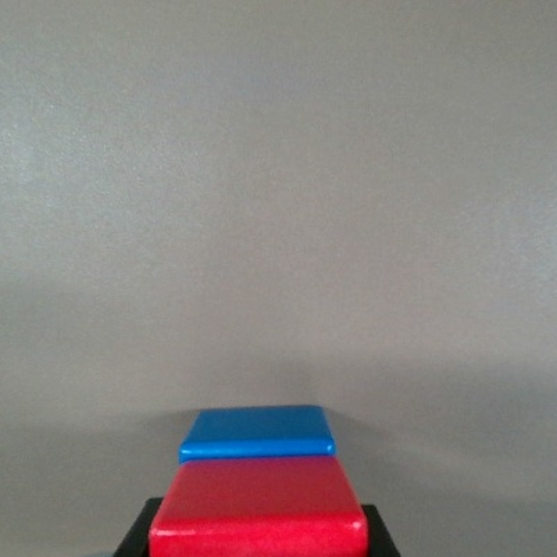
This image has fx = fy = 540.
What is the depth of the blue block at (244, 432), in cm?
18.4
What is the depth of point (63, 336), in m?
0.21
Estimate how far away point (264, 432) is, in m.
0.18
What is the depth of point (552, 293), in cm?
21.5
